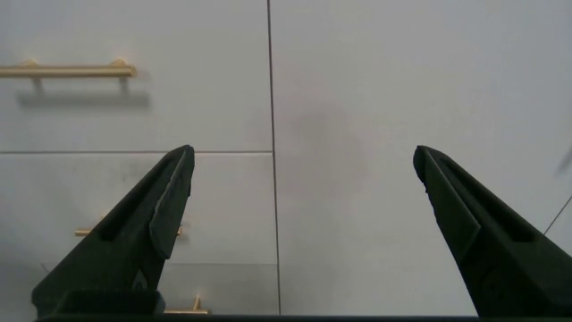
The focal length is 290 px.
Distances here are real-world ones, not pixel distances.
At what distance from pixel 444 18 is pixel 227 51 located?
0.206m

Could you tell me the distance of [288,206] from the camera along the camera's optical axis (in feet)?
1.375

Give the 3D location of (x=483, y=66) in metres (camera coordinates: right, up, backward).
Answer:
(0.207, 0.097, -0.303)

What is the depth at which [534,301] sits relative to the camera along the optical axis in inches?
2.57

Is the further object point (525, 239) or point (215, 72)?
point (215, 72)

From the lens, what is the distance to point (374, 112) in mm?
331

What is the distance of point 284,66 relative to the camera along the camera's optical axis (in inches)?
11.54

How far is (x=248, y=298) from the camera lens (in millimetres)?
580

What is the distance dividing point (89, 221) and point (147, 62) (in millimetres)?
285

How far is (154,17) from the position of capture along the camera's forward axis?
26.1cm

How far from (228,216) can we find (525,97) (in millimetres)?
399

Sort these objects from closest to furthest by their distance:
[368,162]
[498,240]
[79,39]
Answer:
[498,240] < [79,39] < [368,162]

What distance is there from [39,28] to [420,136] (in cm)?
40.8

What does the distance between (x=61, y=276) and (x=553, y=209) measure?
592mm

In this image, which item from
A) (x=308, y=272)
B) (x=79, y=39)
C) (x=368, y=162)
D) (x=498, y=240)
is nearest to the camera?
(x=498, y=240)

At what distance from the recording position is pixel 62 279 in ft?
0.214

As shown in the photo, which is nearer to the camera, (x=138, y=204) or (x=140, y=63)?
(x=138, y=204)

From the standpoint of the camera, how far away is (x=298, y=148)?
357 mm

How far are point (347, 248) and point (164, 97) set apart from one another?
14.18 inches

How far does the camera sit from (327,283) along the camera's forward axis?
1.813 feet

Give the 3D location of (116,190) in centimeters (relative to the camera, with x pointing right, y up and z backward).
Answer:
(-22.8, -4.2, -39.5)

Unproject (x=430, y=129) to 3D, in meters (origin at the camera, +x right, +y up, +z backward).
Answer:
(0.173, 0.036, -0.348)

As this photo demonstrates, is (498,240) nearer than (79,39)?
Yes
